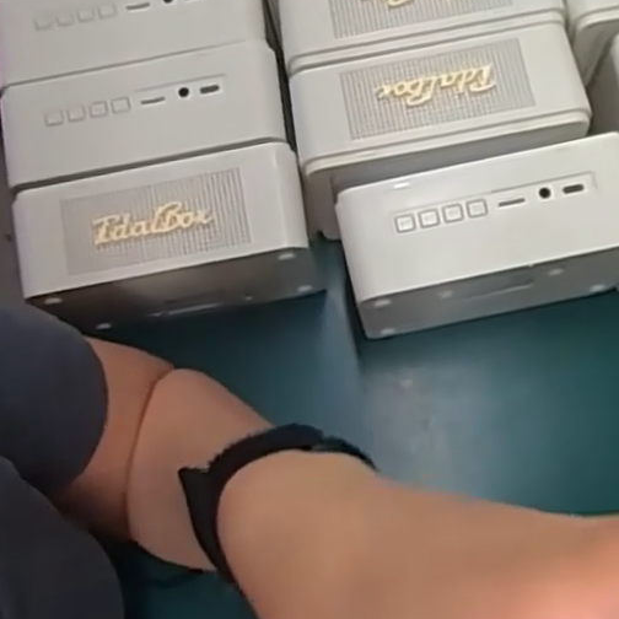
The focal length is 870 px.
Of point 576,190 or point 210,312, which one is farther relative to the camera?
point 210,312

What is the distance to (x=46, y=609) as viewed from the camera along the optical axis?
30.6 cm

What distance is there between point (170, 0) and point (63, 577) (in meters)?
0.275

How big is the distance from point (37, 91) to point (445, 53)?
0.658 ft

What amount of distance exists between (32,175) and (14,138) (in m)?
0.022

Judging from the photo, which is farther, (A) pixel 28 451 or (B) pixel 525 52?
(B) pixel 525 52

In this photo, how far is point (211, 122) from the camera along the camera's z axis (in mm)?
413

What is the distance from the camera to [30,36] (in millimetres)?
434

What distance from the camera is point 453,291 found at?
0.407 metres

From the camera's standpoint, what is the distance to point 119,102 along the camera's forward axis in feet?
1.381

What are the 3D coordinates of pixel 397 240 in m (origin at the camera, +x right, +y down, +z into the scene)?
(0.040, -0.031, 0.389)

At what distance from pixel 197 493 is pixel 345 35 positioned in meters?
0.242

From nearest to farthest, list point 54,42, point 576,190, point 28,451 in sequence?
point 28,451
point 576,190
point 54,42

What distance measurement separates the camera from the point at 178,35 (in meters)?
0.429

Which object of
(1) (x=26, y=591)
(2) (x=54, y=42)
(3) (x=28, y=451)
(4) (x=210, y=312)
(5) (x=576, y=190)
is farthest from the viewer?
(4) (x=210, y=312)

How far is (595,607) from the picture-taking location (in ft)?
0.522

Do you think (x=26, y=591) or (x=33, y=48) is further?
(x=33, y=48)

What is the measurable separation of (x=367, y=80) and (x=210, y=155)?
8.3 centimetres

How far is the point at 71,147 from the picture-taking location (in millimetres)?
418

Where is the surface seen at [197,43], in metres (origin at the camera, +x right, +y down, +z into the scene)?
(-0.056, -0.132, 0.427)

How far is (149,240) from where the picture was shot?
40.3cm

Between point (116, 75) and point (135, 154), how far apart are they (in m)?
0.043

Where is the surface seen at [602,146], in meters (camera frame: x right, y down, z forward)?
(0.134, -0.074, 0.389)
